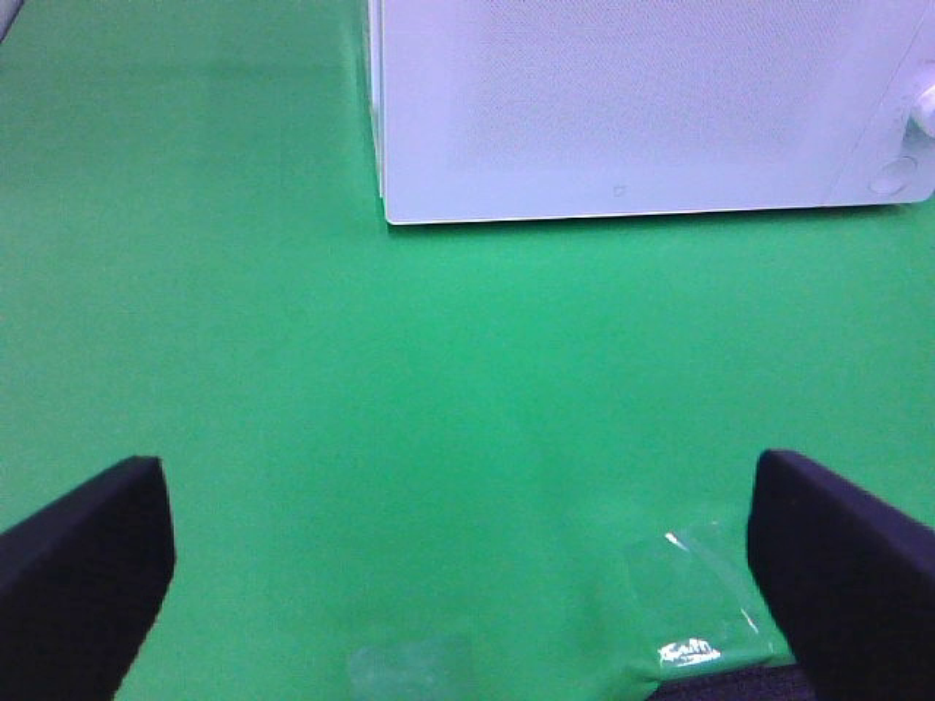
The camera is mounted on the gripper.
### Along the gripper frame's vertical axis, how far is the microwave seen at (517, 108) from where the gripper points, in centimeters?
up by 3.6

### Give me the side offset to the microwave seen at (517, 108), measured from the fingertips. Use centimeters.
right by 3.7

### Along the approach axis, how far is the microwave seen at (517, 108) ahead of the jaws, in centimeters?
35.0

